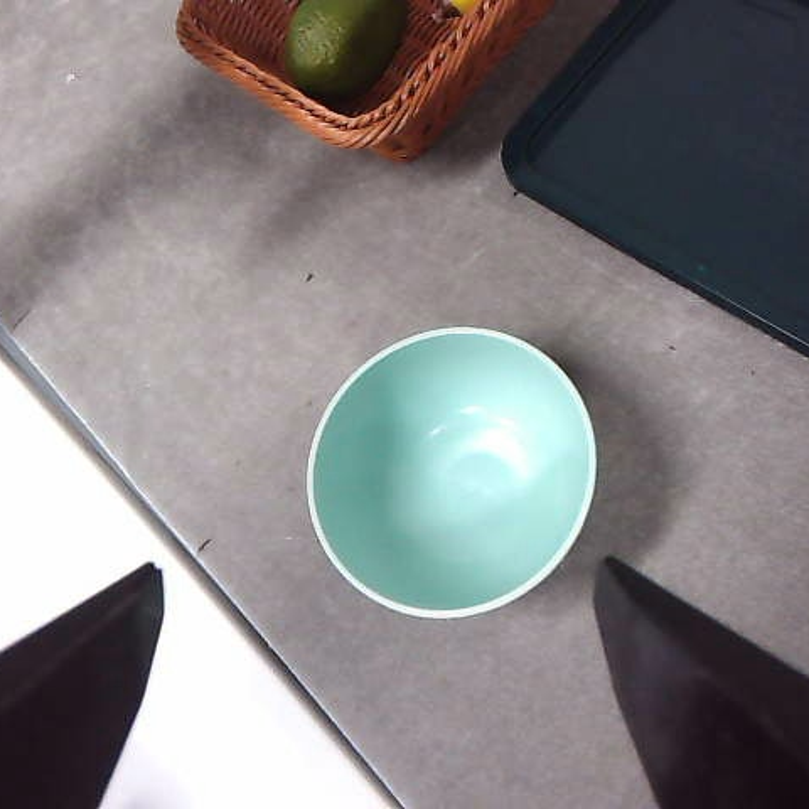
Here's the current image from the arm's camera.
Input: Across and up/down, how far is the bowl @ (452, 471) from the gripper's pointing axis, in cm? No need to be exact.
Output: Right: 3 cm, then down: 9 cm
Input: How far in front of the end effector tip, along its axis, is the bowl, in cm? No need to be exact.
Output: Approximately 22 cm
